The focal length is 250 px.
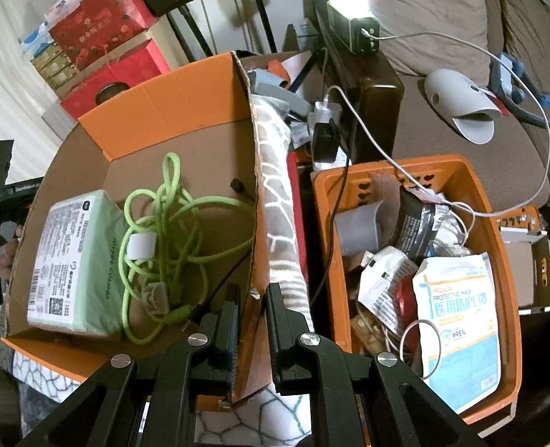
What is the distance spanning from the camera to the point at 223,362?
73 mm

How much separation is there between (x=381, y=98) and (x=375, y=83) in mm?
26

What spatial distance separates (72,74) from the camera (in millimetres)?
496

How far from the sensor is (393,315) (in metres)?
0.233

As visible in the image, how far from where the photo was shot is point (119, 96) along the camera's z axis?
9.46 inches

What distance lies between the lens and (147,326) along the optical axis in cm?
19.2

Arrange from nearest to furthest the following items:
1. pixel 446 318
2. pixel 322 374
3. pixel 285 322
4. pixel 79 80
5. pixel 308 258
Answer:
pixel 322 374 < pixel 285 322 < pixel 446 318 < pixel 308 258 < pixel 79 80

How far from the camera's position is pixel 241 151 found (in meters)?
0.274

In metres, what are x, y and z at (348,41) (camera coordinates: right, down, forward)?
(0.146, -0.340, 0.369)

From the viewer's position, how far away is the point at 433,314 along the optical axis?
202 mm

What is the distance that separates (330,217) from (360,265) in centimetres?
6.7

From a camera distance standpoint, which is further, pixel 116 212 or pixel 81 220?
pixel 116 212

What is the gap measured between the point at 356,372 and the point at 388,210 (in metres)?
0.252

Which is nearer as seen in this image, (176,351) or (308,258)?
(176,351)

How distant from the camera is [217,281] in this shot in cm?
20.6

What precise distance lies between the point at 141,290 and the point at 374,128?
1.344 ft

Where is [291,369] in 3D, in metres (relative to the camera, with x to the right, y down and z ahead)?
(0.006, 0.048, 0.073)

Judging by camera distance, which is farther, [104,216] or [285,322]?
[104,216]

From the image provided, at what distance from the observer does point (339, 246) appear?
0.281m

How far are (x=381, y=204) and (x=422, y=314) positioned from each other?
142 millimetres

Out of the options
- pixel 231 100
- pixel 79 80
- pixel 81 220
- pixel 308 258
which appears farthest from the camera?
pixel 79 80

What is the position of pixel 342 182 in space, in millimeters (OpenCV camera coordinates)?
(86, -52, 308)

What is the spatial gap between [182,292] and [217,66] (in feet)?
0.779
